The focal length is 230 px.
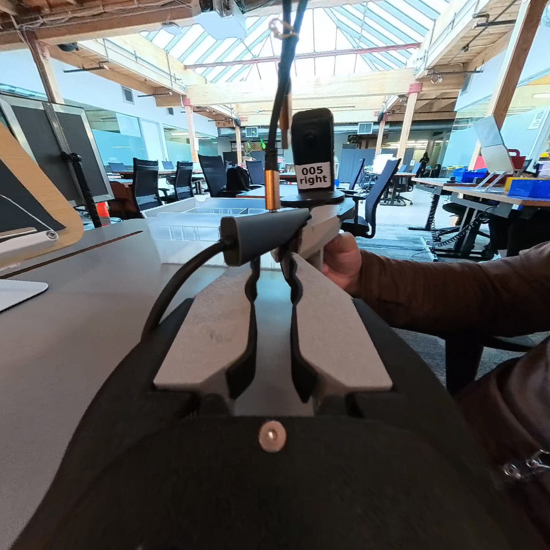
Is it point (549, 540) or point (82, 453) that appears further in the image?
point (549, 540)

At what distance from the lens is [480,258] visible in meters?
2.546

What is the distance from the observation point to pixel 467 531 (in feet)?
0.126

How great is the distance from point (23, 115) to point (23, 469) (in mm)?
951

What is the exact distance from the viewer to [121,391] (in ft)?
0.203

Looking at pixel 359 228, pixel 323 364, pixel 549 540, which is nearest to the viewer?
pixel 323 364

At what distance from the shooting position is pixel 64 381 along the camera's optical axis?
0.208m

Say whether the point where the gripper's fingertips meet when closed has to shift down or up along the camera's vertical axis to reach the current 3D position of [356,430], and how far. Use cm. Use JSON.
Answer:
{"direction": "down", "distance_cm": 4.9}

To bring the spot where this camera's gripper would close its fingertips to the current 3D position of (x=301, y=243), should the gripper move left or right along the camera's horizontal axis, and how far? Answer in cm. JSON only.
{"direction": "right", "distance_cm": 1.9}

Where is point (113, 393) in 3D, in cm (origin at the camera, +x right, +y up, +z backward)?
(-4.3, -3.2, -6.2)

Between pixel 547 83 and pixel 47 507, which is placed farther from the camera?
pixel 547 83

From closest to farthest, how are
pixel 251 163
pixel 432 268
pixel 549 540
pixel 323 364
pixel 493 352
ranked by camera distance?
pixel 323 364, pixel 549 540, pixel 432 268, pixel 493 352, pixel 251 163

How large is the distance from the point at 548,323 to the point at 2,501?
0.523 meters

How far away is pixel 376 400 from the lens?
60 millimetres

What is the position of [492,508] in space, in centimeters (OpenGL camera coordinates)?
(4.1, -4.4, -4.3)

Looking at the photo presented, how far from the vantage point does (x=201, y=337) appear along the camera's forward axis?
0.078 metres

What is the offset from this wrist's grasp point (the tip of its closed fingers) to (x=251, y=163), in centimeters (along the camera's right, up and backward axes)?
(-34.4, 158.3, -316.9)

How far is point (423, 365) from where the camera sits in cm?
6.9

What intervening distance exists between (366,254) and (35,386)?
38.1 cm

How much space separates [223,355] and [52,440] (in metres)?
0.193

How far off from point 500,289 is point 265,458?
1.298ft

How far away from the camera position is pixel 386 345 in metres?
0.075

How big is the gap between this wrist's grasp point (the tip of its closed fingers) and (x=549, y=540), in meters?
0.265

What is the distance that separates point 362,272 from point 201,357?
0.285 meters

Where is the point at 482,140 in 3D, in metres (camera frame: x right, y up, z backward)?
(1.688, 1.096, -1.876)

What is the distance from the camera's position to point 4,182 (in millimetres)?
306
